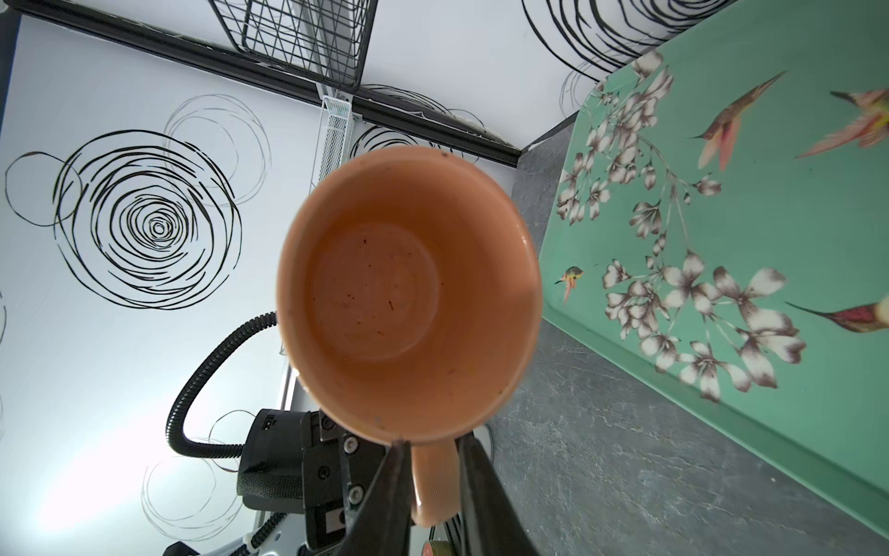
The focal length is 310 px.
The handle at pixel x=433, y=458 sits 13 mm from the gripper's fingertips.
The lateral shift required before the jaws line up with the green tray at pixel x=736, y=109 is 246 mm right.
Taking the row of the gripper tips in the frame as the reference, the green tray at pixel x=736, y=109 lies above it.
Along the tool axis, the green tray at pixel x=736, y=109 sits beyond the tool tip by 226 mm.
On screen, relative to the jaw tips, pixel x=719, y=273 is higher.
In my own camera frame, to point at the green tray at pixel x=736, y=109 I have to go up.
